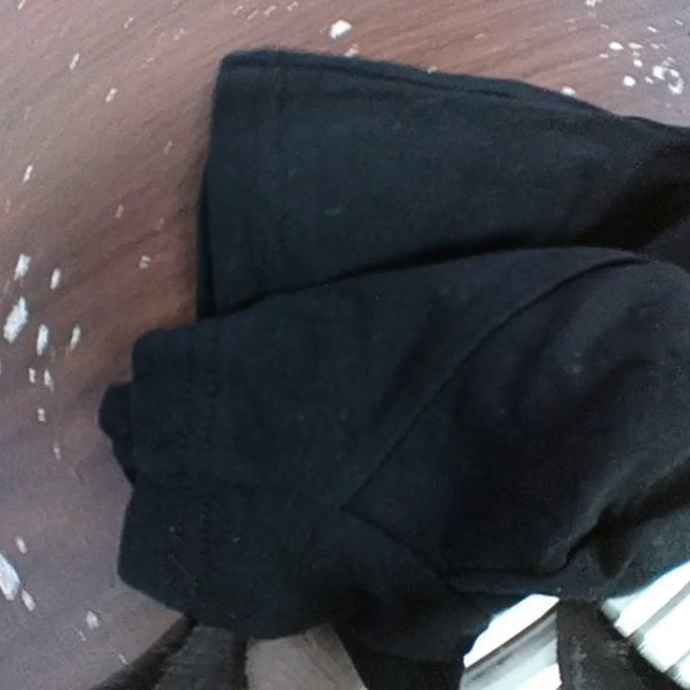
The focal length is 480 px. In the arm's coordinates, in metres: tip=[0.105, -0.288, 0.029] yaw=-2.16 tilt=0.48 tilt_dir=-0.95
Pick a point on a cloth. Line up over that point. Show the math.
Cloth: at (512, 351)
Where the gripper would land: (400, 605)
Error right in the picture ≈ 0.017 m
Error up in the picture ≈ 0.054 m
Picture right, in the arm's axes = (cos(yaw), sin(yaw)) = (cos(-2.16), sin(-2.16)) = (-0.556, -0.831)
Picture up, in the arm's axes = (-sin(yaw), cos(yaw)) = (0.831, -0.556)
Move = error right × picture right + error up × picture up = 0.017 × (-0.556, -0.831) + 0.054 × (0.831, -0.556) = (0.035, -0.044) m
New position = tip + move = (0.105, -0.288) + (0.035, -0.044) = (0.140, -0.332) m
Distance to move = √(0.035² + (-0.044)²) = 0.056 m
Lined up before the move (within 0.02 m)? 0.056 ≥ 0.02, so no
